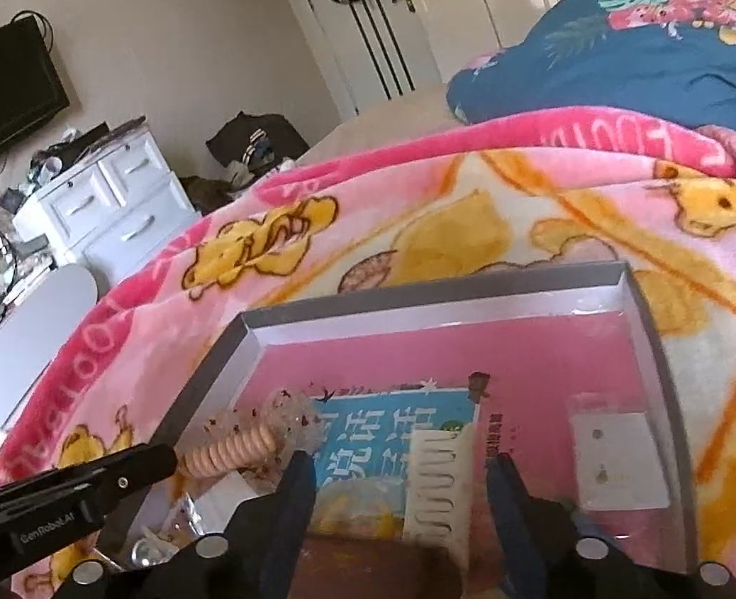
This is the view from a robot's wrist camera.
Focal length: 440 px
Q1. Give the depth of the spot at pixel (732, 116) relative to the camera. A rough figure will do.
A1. About 0.32 m from the camera.

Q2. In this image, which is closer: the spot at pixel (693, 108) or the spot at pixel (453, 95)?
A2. The nearer one is the spot at pixel (693, 108).

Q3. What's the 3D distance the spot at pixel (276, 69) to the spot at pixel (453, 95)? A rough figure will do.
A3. I'd say 2.30 m.

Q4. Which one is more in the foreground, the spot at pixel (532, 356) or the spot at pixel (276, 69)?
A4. Looks like the spot at pixel (532, 356).

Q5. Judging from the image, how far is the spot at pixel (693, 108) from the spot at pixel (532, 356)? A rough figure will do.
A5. roughly 0.36 m

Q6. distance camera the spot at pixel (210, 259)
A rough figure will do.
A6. It's about 0.57 m away.

